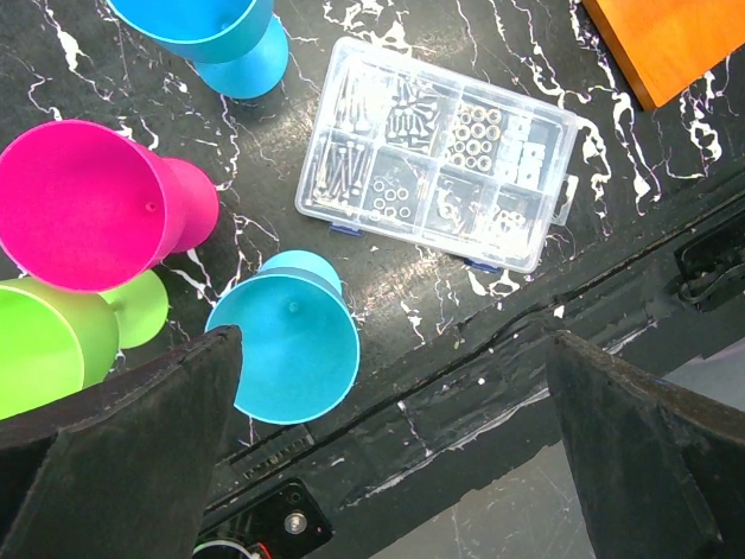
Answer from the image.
If the image were flipped horizontally, which would be further left, the pink cup at [100, 205] or the blue cup at [285, 306]?
The blue cup.

A person stands across from the camera looking straight at it. To that person, is the pink cup at [100, 205] on the left or right side of the blue cup at [285, 306]?
Right.

Viewed upside down, would the pink cup at [100, 205] look higher in the photo than the blue cup at [285, 306]?
No.

